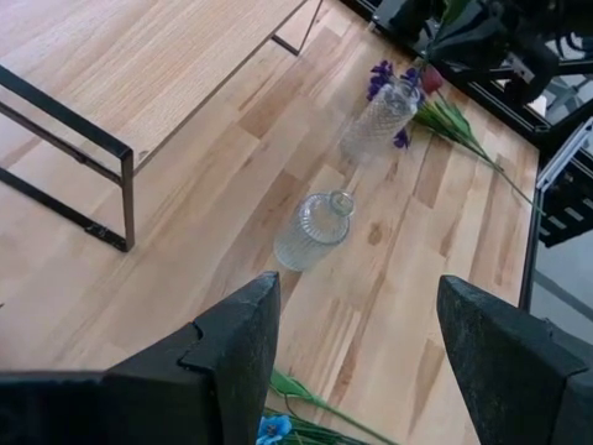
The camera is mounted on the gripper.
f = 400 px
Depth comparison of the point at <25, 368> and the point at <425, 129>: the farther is the point at <425, 129>.
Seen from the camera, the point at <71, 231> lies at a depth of 0.408 m.
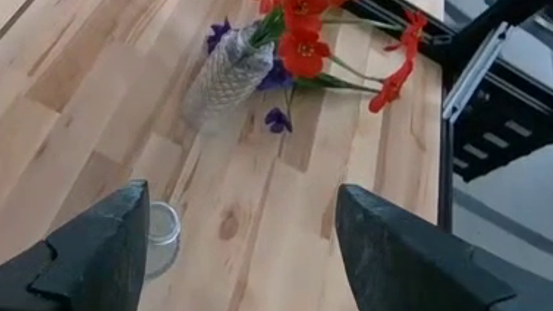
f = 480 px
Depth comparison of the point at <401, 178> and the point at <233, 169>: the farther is the point at <401, 178>.
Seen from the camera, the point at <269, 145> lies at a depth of 0.541 m.
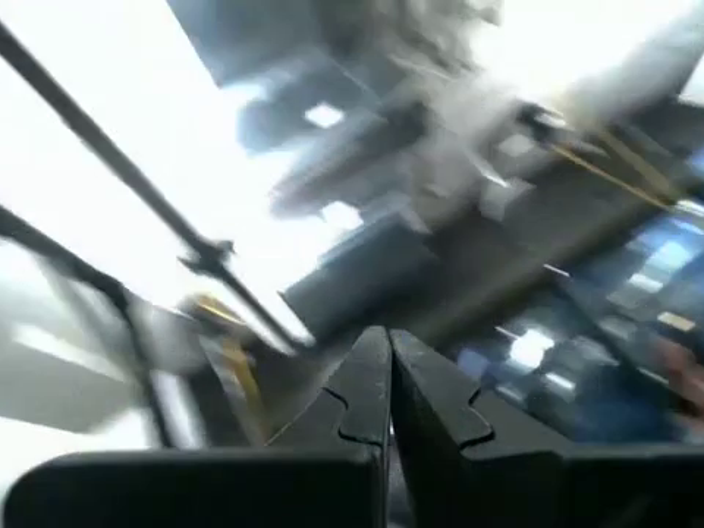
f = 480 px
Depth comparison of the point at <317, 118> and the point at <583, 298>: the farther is the point at <583, 298>.
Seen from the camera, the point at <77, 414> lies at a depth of 2.830 m.
